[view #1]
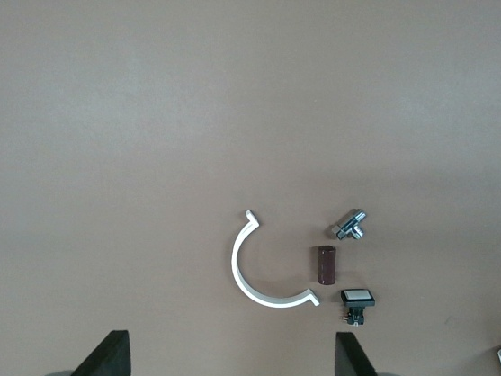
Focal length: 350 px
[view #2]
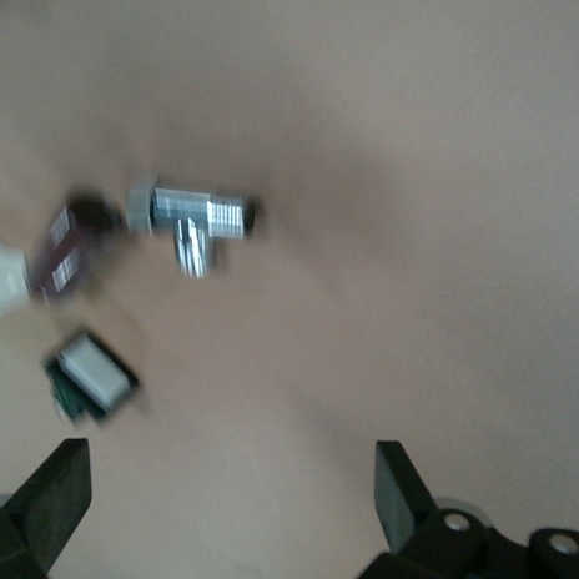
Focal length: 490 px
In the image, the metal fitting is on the left.
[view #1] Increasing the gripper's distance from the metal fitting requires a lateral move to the left.
